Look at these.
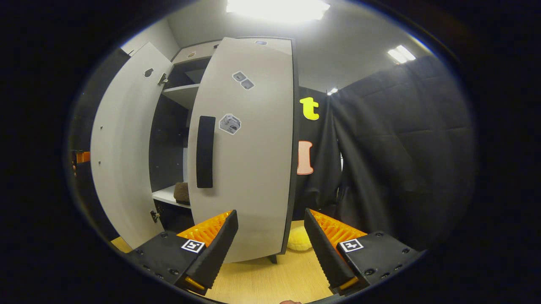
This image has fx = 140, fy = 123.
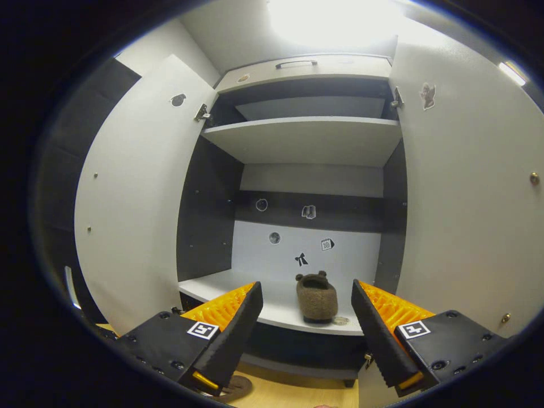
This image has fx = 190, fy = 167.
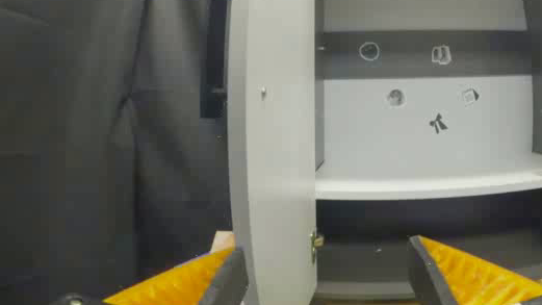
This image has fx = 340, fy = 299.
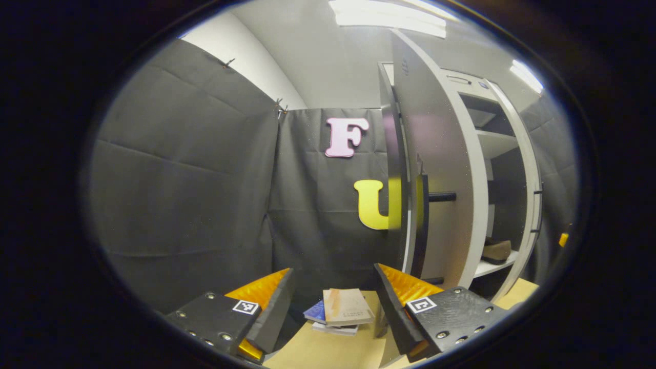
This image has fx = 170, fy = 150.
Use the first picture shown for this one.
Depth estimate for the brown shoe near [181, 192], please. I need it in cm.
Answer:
33.3 cm
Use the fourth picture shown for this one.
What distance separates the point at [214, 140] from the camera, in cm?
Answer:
60.0 cm
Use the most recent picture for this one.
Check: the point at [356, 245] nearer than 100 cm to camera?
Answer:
yes
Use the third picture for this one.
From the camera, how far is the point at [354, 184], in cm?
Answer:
52.0 cm
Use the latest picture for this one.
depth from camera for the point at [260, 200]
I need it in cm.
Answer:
89.2 cm
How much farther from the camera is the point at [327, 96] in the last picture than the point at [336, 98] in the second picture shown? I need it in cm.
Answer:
212.8 cm
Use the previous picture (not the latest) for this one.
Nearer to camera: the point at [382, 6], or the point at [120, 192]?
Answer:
the point at [382, 6]
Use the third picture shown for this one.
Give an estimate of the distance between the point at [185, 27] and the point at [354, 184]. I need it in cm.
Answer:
88.7 cm
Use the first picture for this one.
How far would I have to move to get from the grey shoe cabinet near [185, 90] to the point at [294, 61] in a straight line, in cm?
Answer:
41.0 cm
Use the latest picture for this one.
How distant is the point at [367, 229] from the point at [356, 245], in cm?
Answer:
11.9 cm
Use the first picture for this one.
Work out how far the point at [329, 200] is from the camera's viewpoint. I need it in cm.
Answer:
109.9 cm
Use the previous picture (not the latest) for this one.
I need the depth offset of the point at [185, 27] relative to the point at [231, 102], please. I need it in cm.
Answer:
84.0 cm
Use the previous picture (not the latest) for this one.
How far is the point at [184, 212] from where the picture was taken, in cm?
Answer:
113.0 cm
